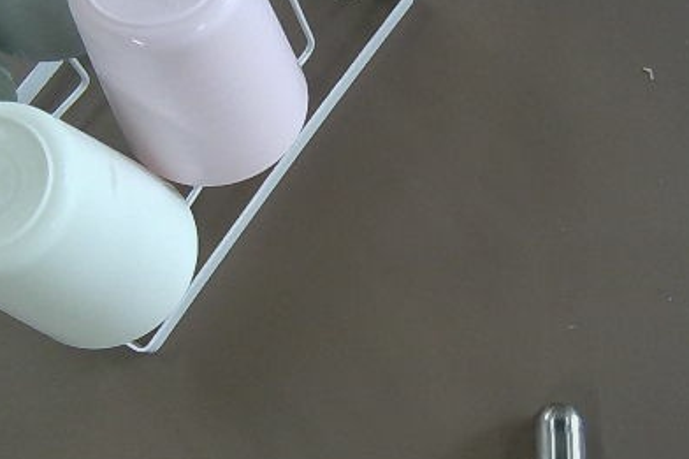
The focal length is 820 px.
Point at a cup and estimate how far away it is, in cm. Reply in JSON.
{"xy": [199, 74], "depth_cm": 27.1}
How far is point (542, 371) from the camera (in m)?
0.402
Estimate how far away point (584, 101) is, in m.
0.425
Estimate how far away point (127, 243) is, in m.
0.276
